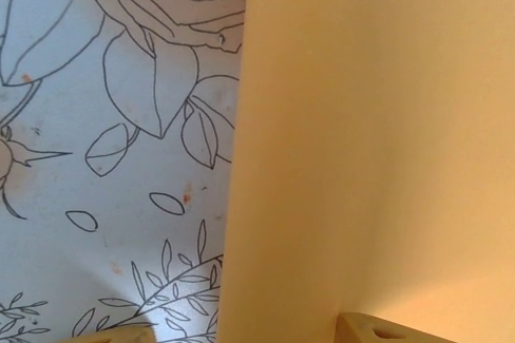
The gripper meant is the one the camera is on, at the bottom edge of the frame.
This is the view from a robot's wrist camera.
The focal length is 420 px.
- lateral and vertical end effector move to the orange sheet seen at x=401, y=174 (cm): right 3; up 4
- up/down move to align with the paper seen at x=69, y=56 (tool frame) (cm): up 6
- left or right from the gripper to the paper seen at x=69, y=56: left
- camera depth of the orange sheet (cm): 8
